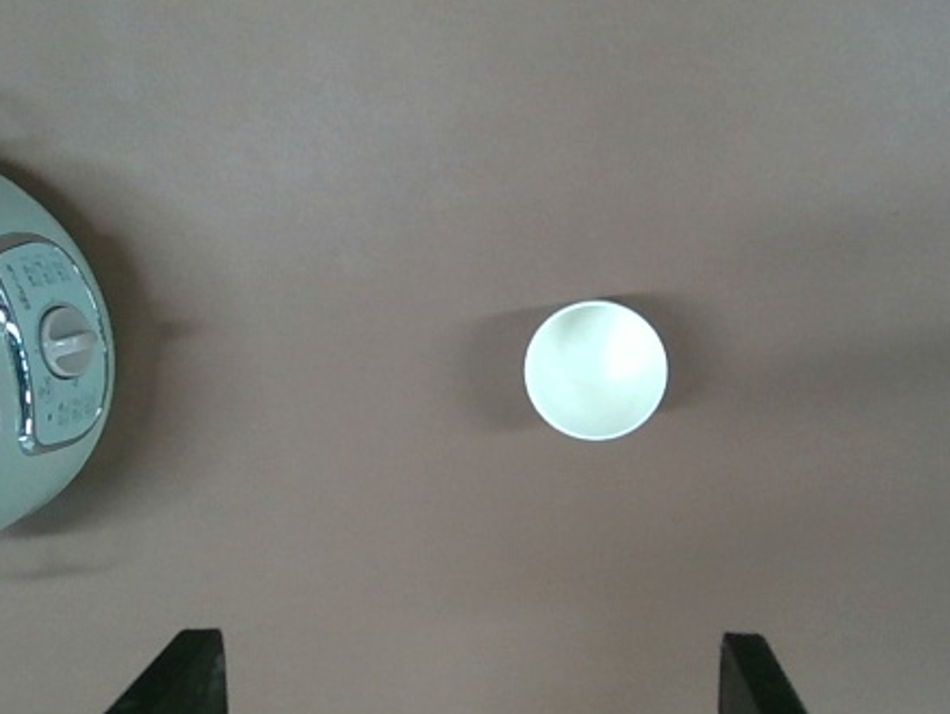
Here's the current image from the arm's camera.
- How far must the end effector move forward until its tips are level with the cup? I need it in inches.
= 14.8
- Before grasping the cup, what lateral and vertical alignment move is needed? I need it in inches. Positive means right and down.
= (2.2, -1.2)
